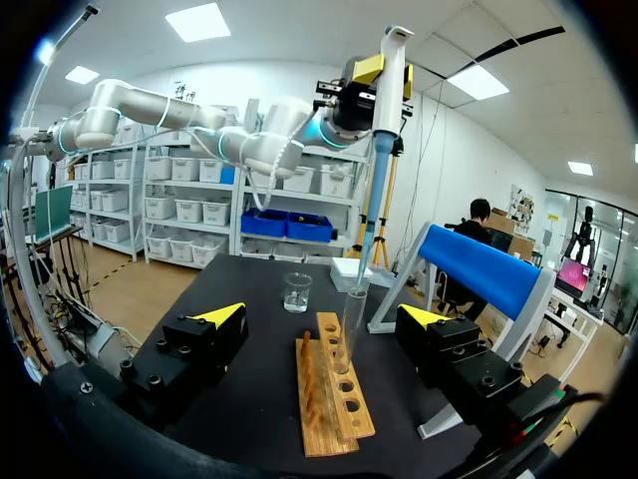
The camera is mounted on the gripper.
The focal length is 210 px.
What depth does the camera see the pipette at (388, 96) at in m? -> 0.15 m or so.
Along the viewing direction, how far away is point (211, 395) in m? -> 0.21 m.
How much more remote from the camera is point (422, 176) than point (290, 187) in m? -> Just about 0.62 m.
Give me the range from the camera to point (159, 188). [m] -> Roughly 2.06 m.
